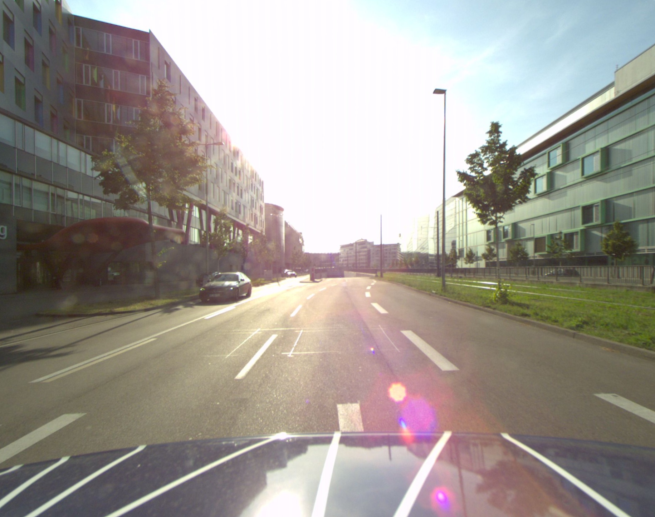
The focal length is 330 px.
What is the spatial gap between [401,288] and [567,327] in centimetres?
1542

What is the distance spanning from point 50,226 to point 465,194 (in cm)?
2900

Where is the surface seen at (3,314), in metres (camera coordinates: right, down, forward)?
(-12.85, 2.28, 13.35)

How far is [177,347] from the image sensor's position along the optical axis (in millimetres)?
7331

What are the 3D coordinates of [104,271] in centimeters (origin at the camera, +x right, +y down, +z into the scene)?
(-2207, 139, 3317)

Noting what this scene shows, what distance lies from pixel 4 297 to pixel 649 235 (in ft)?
197

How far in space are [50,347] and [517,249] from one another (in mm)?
62150

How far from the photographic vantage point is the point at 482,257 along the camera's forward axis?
7117 cm

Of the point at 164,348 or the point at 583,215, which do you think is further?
the point at 583,215

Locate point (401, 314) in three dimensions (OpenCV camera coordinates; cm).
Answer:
(249, 191, 1074)

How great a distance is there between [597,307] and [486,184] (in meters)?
6.04

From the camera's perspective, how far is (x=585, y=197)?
4759 cm

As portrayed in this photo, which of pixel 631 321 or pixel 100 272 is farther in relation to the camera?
pixel 100 272

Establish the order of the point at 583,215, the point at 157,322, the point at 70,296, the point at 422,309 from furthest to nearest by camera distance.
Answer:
the point at 583,215 → the point at 70,296 → the point at 422,309 → the point at 157,322

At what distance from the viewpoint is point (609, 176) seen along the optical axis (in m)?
43.7

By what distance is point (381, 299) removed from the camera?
610 inches

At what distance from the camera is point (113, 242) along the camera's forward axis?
2892 centimetres

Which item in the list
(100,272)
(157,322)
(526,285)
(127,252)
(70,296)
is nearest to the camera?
(157,322)

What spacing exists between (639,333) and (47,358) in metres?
12.6

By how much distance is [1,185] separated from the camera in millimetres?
21861

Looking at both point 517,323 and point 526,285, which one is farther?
point 526,285

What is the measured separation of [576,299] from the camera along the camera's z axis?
551 inches

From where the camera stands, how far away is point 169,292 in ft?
80.0
